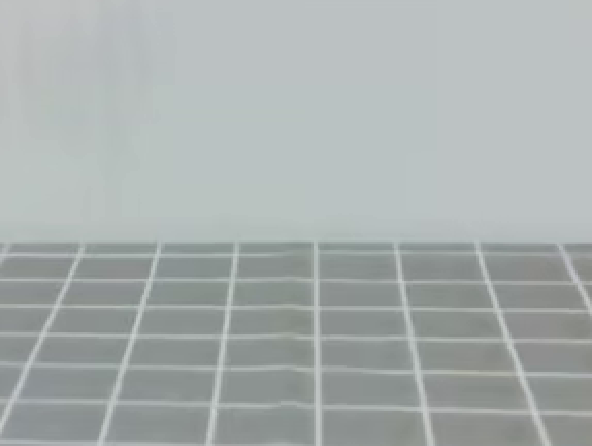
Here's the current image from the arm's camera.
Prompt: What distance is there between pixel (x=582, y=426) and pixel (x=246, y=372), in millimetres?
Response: around 153 millimeters

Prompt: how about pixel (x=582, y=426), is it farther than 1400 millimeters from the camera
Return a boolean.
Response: false

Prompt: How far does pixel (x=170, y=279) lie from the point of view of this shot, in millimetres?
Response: around 709 millimeters

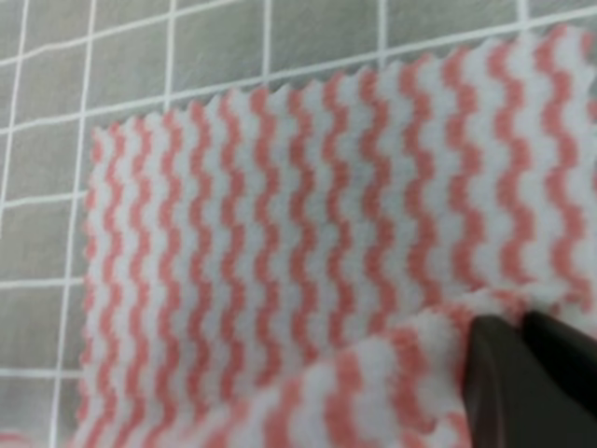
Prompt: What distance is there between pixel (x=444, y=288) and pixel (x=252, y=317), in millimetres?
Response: around 70 millimeters

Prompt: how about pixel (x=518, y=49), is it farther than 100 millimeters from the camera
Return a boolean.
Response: true

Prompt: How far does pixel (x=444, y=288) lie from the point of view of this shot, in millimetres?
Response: around 183 millimeters

